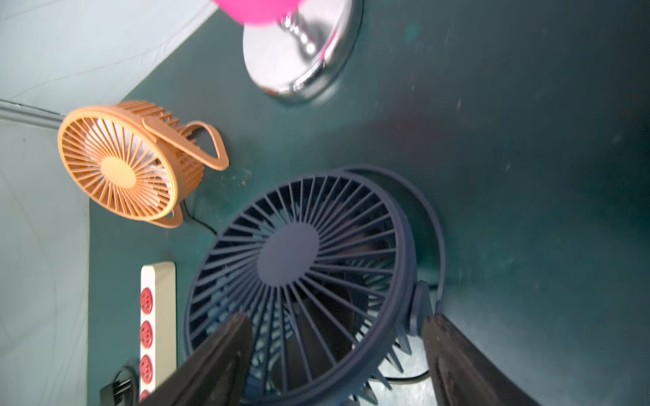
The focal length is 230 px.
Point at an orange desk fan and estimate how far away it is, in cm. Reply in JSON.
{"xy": [132, 158], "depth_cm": 25.2}
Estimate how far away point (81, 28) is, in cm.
36.8
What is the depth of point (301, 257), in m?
0.119
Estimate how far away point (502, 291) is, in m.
0.152
